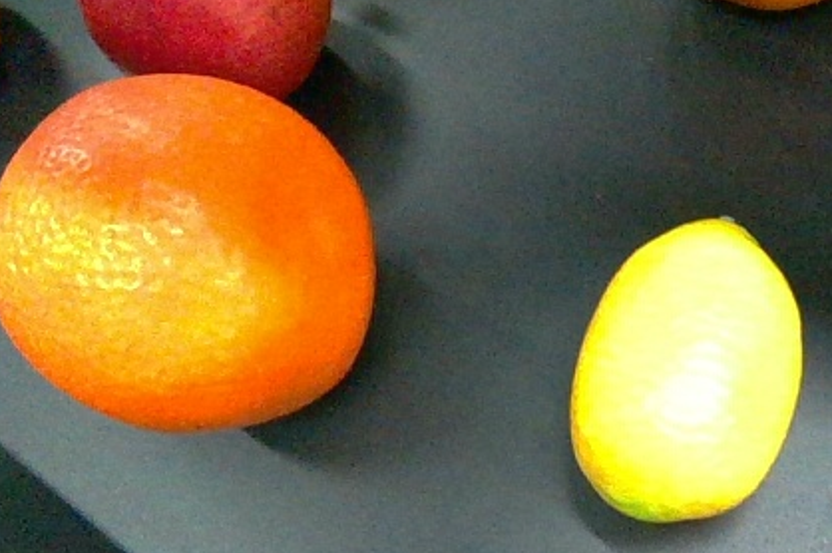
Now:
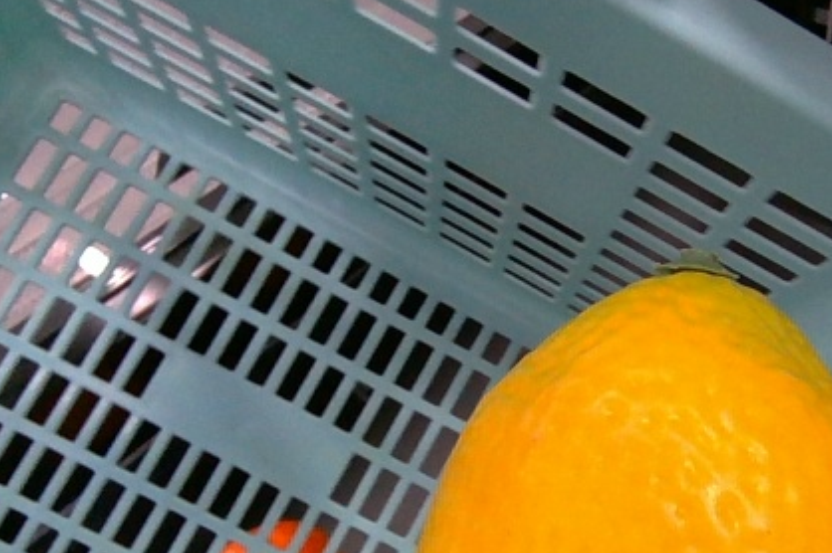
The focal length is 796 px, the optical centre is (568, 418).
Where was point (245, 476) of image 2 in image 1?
out of view
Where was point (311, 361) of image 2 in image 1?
out of view
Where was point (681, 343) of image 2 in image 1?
moved
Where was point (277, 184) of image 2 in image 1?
out of view
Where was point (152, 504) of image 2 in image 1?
out of view
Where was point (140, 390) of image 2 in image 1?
out of view
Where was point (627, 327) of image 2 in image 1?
moved
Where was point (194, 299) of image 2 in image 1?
out of view
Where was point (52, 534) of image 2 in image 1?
out of view
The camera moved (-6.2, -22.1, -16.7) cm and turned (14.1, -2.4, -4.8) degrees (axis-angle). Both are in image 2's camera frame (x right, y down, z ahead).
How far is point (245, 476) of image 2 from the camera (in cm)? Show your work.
Same point in image 1: out of view, so can't triangulate
Depth by eye: about 33.8 cm
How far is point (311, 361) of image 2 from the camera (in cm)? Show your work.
Same point in image 1: out of view, so can't triangulate
Depth by eye: about 33.6 cm
